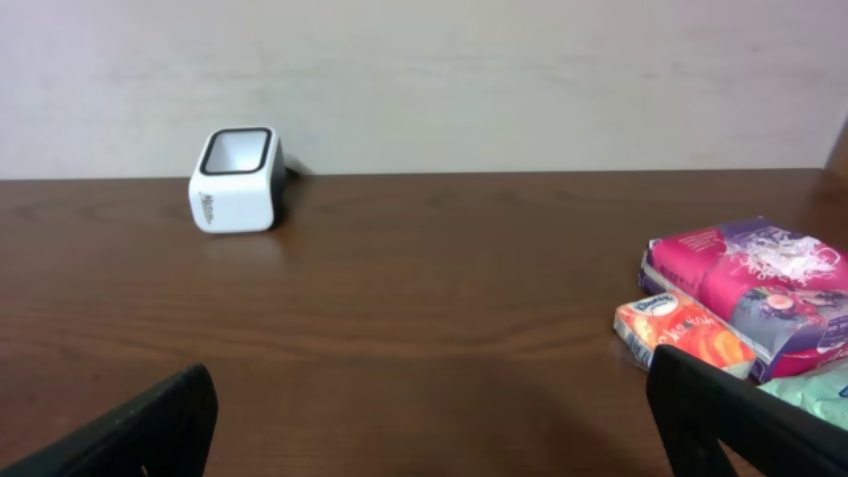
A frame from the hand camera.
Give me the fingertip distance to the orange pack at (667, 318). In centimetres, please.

28cm

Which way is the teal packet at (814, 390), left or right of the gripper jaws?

Right

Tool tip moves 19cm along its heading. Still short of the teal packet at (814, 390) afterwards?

No

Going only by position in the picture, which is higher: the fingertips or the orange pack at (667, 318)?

The orange pack at (667, 318)

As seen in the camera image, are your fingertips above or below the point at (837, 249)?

Below

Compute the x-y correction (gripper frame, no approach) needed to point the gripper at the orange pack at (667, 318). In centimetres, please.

Right: 18cm, down: 11cm

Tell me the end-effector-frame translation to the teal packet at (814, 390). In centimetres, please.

Right: 24cm, down: 12cm, forward: 13cm

